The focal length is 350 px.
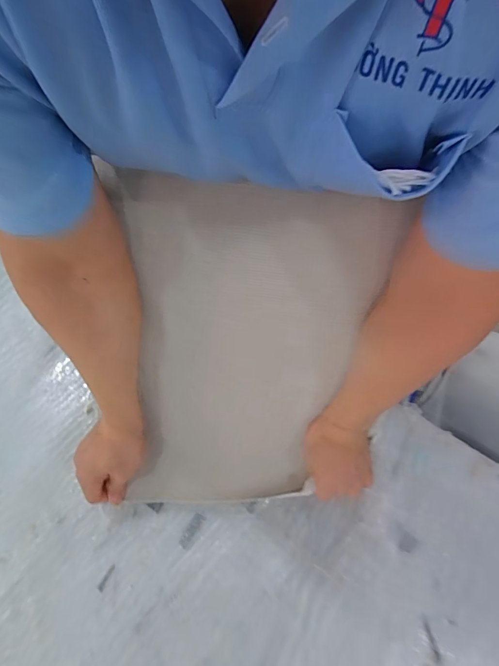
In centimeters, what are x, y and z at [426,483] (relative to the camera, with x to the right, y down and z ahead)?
(26.8, 22.8, 53.2)

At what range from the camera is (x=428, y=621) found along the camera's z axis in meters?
0.459

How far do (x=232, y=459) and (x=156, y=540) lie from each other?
150mm

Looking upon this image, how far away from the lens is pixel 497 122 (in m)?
0.181

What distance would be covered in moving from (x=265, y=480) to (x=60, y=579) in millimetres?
298

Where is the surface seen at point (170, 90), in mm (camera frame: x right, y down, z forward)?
(-45, -138, 199)

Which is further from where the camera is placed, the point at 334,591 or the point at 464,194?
the point at 334,591

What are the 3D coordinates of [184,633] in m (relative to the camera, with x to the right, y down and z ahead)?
(-0.081, 0.373, 0.435)

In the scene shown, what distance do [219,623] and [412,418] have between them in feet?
1.352

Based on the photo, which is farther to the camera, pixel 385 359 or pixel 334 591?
pixel 334 591

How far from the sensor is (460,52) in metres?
0.155

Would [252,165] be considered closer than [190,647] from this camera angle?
Yes

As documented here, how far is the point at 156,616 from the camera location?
44.5 cm

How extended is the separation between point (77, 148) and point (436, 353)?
0.350 metres

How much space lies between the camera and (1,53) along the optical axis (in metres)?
0.171

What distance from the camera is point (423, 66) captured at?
16.5 centimetres

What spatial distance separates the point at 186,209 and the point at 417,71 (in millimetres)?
229

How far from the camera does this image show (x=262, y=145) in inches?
9.33

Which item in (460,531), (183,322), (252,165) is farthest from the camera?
(460,531)

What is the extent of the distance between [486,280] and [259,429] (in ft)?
1.168

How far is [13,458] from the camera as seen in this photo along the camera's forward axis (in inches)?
20.94

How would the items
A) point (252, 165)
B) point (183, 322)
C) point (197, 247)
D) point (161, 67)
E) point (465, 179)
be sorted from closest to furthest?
point (161, 67), point (465, 179), point (252, 165), point (197, 247), point (183, 322)

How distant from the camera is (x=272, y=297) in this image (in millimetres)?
397
